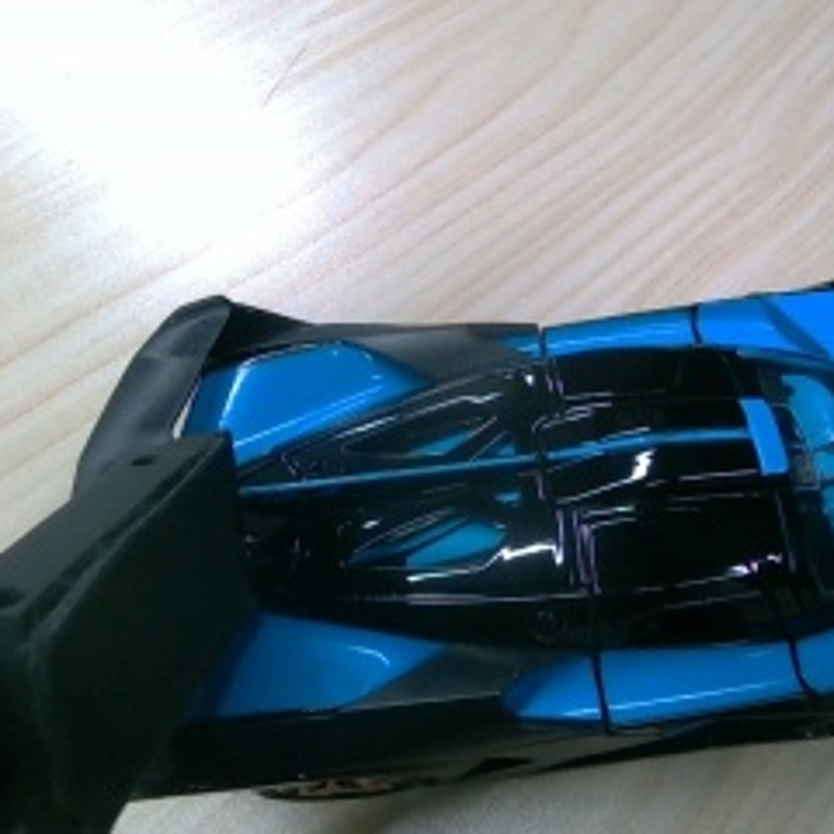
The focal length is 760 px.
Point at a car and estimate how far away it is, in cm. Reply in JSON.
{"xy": [585, 512], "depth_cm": 8.8}
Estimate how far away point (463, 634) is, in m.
0.084
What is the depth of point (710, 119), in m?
0.187
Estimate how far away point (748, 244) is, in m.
0.164
